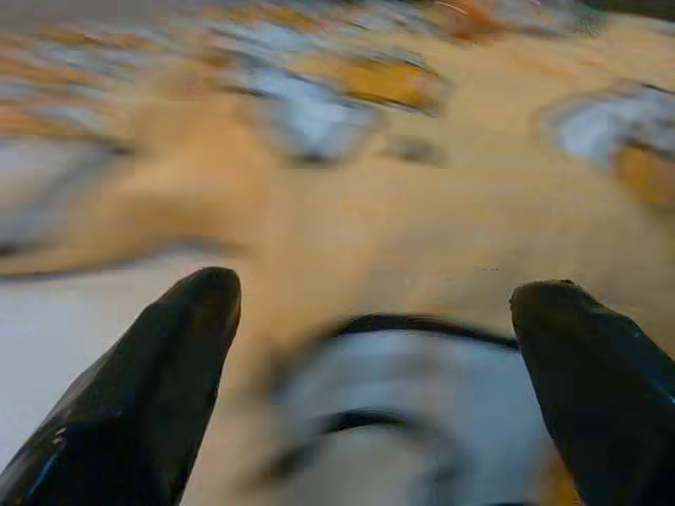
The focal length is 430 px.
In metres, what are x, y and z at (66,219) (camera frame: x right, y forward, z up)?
(-0.126, 0.198, 0.016)

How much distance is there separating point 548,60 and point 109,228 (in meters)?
0.459

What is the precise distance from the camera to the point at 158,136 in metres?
0.217

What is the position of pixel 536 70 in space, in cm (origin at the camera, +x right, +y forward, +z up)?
(19.6, 42.7, 18.4)

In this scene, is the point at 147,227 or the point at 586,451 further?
the point at 147,227

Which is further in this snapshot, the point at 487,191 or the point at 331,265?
the point at 487,191

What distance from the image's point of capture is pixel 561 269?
0.635 feet

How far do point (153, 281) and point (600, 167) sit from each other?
30.9 cm

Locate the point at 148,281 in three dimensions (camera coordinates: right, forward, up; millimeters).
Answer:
(-87, 194, -13)

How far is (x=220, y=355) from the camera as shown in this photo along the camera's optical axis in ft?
0.303

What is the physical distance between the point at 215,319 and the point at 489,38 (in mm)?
563

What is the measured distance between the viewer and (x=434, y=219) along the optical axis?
0.561 feet

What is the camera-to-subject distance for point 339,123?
0.211 meters

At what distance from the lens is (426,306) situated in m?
0.157

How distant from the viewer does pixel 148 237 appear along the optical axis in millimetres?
202

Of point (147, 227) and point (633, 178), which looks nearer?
point (147, 227)

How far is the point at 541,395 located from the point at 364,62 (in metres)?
0.422

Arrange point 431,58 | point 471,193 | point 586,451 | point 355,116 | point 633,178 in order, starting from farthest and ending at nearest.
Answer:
point 431,58
point 633,178
point 355,116
point 471,193
point 586,451

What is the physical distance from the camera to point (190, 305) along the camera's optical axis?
0.260 feet

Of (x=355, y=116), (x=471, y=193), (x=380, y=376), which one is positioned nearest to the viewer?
(x=380, y=376)

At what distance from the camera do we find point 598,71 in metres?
0.429

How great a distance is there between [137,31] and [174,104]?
0.752 metres

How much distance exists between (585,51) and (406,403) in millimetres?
503
